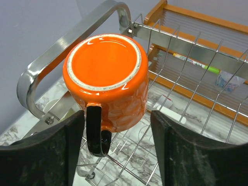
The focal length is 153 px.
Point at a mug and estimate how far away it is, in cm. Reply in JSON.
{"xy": [106, 74], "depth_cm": 13.5}
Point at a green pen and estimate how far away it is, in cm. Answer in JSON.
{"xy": [193, 64], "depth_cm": 45.9}
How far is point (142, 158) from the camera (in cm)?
48.6
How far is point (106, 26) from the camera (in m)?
0.620
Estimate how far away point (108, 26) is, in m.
0.617
